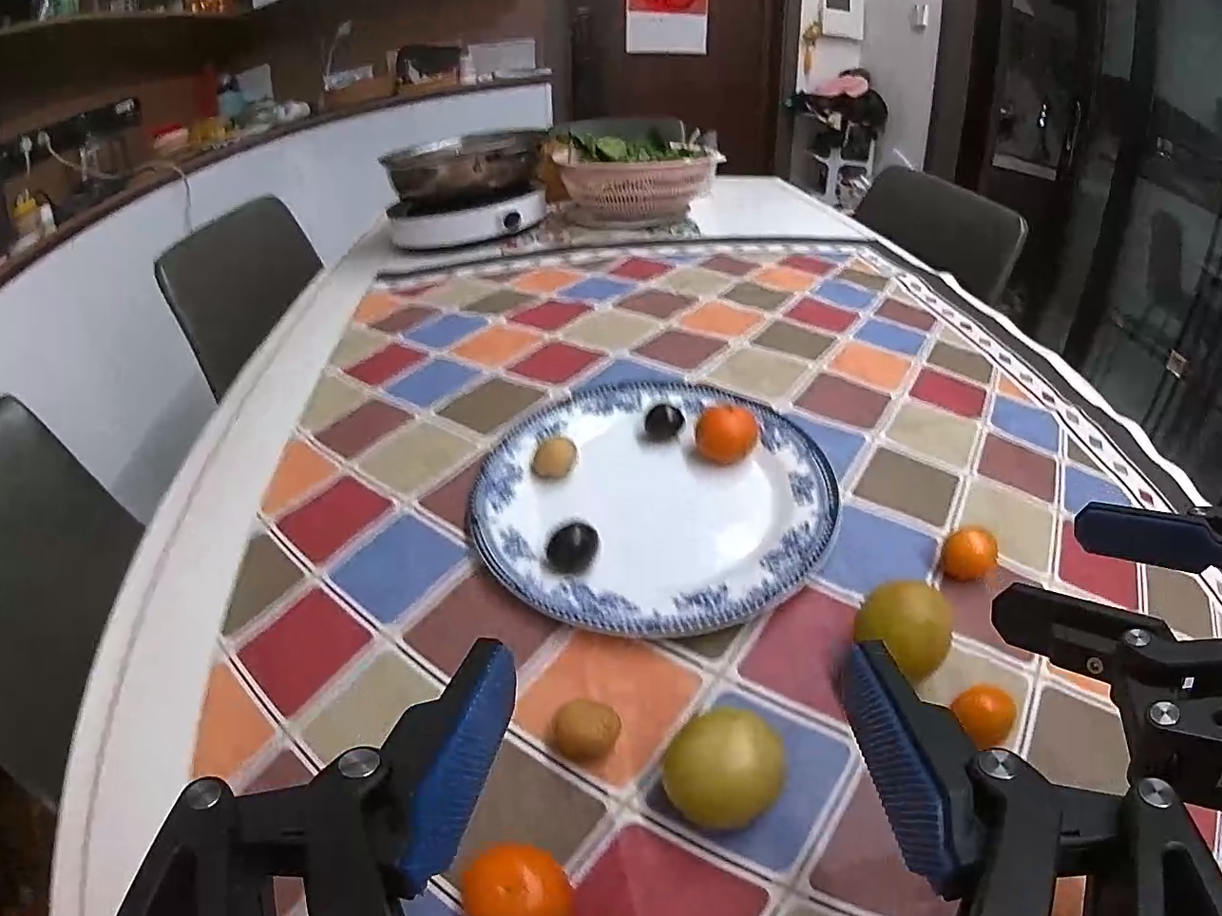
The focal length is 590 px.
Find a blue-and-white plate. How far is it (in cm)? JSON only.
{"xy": [703, 544], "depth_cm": 32.4}
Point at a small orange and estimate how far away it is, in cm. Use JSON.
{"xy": [724, 429], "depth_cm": 36.3}
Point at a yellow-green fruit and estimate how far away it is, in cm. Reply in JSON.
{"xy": [724, 764], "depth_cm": 19.3}
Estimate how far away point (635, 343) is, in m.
0.510
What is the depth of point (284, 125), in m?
1.285
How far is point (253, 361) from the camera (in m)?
0.512
